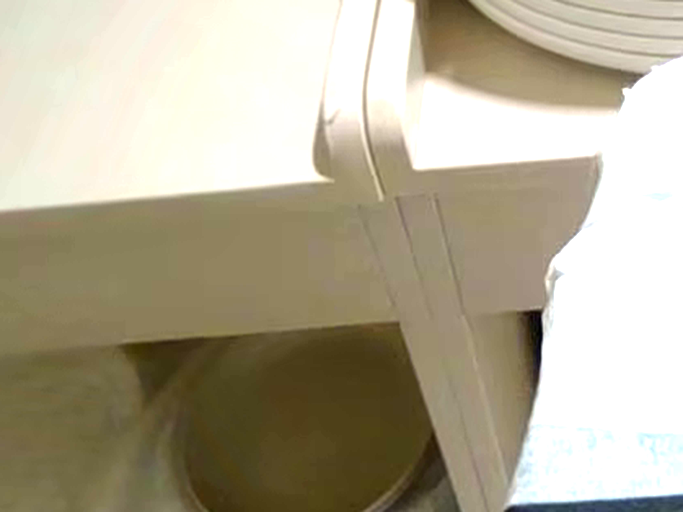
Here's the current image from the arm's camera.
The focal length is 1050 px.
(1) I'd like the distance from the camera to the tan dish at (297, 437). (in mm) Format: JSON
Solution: {"result_mm": 765}
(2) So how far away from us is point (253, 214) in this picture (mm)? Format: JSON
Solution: {"result_mm": 383}
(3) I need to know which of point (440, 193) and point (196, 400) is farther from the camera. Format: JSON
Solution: {"result": "point (196, 400)"}
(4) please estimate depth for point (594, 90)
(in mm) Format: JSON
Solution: {"result_mm": 359}
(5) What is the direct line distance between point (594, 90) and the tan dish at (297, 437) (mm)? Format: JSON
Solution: {"result_mm": 459}
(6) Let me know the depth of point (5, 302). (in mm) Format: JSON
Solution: {"result_mm": 441}
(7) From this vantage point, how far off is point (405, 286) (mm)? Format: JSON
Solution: {"result_mm": 408}
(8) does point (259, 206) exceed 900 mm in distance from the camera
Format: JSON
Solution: {"result": false}
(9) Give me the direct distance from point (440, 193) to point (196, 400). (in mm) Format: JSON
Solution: {"result_mm": 466}
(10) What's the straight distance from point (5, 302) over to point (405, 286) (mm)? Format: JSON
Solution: {"result_mm": 150}
